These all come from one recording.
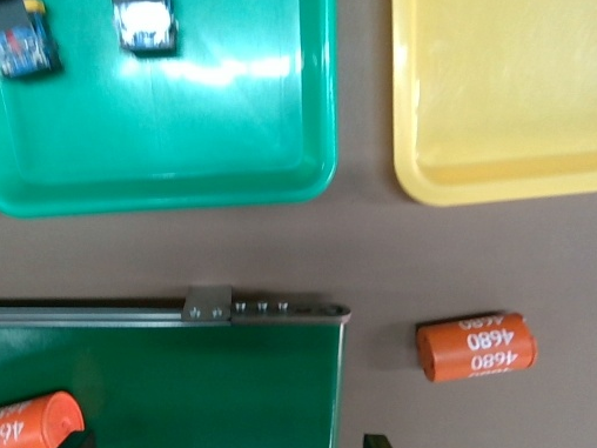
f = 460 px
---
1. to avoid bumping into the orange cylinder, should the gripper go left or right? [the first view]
right
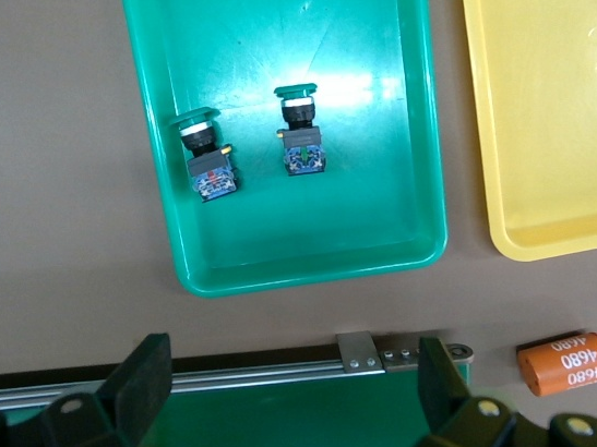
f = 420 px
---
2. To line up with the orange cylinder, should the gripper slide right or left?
right
